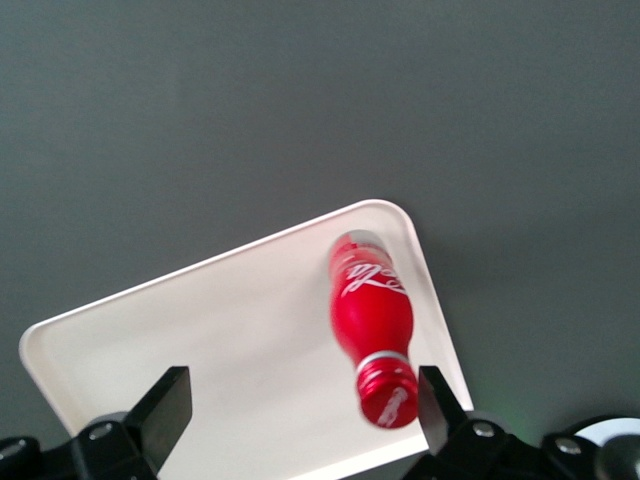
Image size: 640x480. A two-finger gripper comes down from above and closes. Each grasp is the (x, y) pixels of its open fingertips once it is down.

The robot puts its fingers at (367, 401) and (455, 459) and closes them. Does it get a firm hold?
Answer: No

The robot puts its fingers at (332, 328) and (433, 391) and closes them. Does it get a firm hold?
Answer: Yes

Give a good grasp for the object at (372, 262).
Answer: [[329, 363], [423, 339]]

